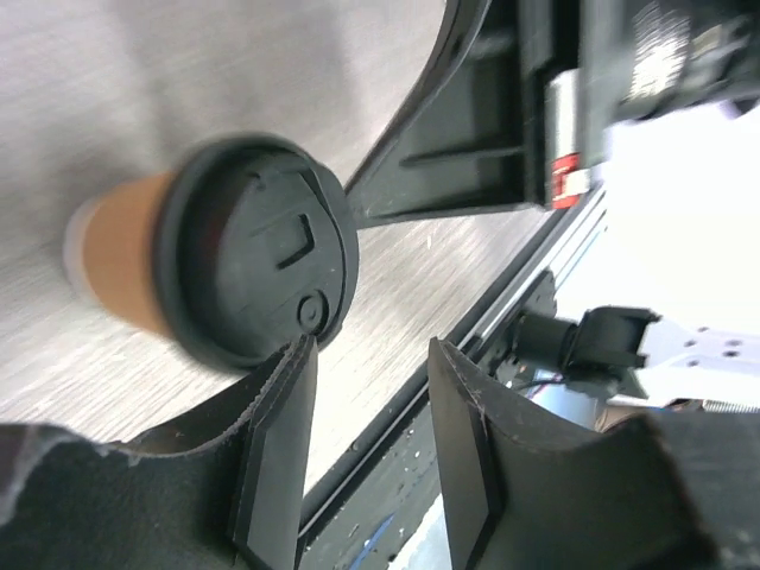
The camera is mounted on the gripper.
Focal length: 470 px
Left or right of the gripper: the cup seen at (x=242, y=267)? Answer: left
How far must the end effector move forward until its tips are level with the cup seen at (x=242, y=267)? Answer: 0.5 in
